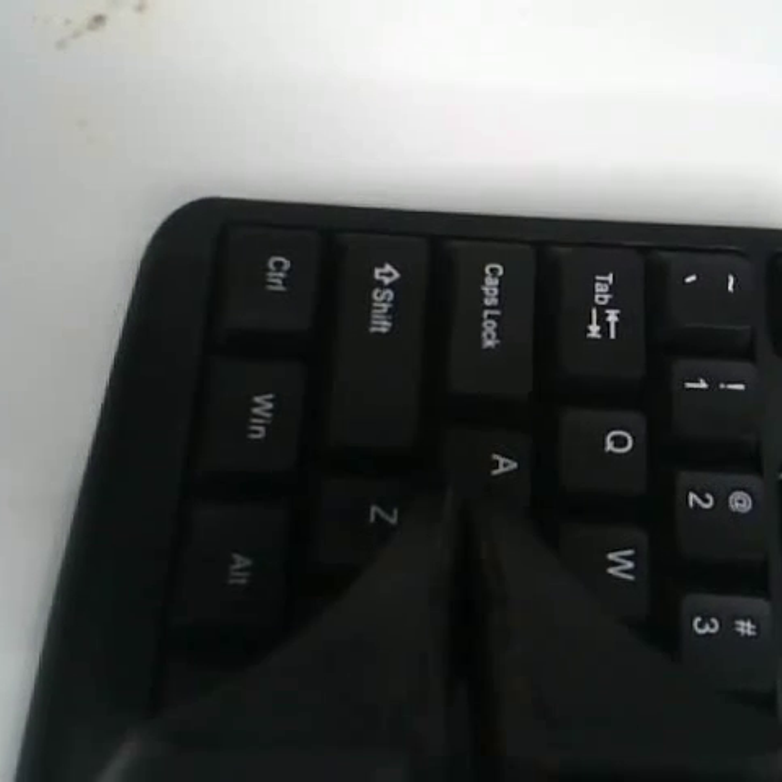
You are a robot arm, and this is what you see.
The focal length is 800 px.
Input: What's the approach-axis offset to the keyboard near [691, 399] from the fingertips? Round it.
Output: 0.02 metres
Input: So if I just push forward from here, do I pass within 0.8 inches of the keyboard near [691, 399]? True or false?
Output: false
